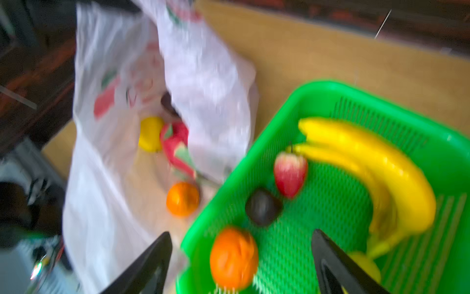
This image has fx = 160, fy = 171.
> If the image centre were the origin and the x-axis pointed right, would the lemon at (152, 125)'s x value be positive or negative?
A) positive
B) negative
B
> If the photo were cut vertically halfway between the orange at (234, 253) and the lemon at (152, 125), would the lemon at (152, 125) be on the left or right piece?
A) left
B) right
A
